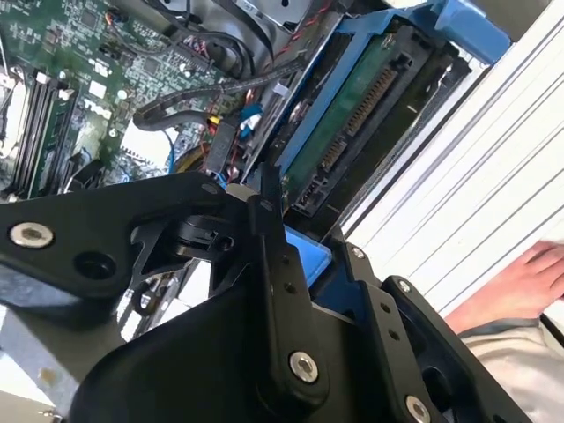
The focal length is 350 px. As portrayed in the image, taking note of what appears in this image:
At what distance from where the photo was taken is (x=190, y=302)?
0.845 feet

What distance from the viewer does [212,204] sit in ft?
0.354

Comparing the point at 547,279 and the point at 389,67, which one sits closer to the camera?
the point at 389,67

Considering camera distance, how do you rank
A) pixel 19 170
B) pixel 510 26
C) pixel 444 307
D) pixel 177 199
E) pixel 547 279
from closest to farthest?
pixel 177 199 → pixel 510 26 → pixel 19 170 → pixel 444 307 → pixel 547 279

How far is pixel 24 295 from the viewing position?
0.201 ft

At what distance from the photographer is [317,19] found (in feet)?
0.721

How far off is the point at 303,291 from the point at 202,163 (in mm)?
230

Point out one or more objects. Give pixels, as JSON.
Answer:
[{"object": "disk", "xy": [352, 114]}]

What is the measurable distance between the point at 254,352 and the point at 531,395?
31.85 inches

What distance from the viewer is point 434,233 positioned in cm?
40.6

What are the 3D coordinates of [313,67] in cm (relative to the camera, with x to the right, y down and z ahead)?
(1.8, -8.0, 19.6)

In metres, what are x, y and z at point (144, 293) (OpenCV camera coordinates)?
(-0.163, 0.099, 0.415)

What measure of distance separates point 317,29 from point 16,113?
12.05 inches

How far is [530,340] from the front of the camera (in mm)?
755

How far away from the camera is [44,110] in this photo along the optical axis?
1.046ft

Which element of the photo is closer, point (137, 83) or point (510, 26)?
point (510, 26)

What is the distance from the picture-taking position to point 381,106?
0.438 ft
